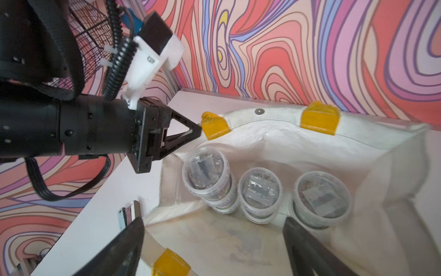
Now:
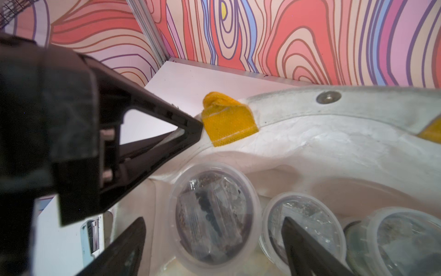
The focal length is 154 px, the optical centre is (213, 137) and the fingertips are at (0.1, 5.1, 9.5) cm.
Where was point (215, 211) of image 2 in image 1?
[207, 170]
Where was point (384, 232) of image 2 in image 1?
[305, 185]
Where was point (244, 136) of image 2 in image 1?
[223, 134]
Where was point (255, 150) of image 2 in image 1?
[231, 142]
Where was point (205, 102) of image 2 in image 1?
[202, 116]
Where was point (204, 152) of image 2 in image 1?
[203, 143]
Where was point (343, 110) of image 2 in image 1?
[269, 117]
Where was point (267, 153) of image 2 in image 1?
[239, 144]
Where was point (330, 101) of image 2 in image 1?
[261, 113]
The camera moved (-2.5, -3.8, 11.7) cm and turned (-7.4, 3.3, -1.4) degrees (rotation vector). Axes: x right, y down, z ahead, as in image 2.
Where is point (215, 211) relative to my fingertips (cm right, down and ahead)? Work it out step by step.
Same point in image 1: (207, 170)
Lens distortion: small
Without the rotation = (207, 170) rotated by (7.4, -3.3, 1.4) degrees = (198, 149)
Parallax in y = 149 - 211 = -62 px
Pixels from centre = 149 - 137 = 12 px
Depth = (focal length * move down - pixels from centre * move ahead) / parallax = (154 * (-3.8) - 12 * 11.7) / (-62) = (-585.2 - 140.4) / (-62) = -725.6 / (-62) = 11.7 cm
Right of the camera: about 0.2 cm
Down from the camera: about 5.2 cm
From the fingertips = (right, down, depth) - fingertips = (0.2, 5.2, 11.7) - (0.1, 5.1, 9.5) = (0.1, 0.1, 2.2) cm
Between the fingers? no
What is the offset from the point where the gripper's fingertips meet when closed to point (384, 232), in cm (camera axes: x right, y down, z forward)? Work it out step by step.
Same point in image 1: (305, 185)
Lens distortion: small
Without the rotation = (305, 185) rotated by (7.4, -3.3, 1.4) degrees = (290, 165)
Parallax in x = 290 - 384 = -94 px
Pixels from centre = 290 - 213 = 77 px
Depth = (focal length * move right - pixels from centre * move ahead) / parallax = (154 * (-2.5) - 77 * 11.7) / (-94) = (-385 - 900.9) / (-94) = -1285.9 / (-94) = 13.7 cm
Right of the camera: about 15.3 cm
Down from the camera: about 7.8 cm
From the fingertips = (right, down, depth) - fingertips = (15.3, 7.8, 13.7) - (0.1, 5.1, 9.5) = (15.2, 2.7, 4.2) cm
Between the fingers? no
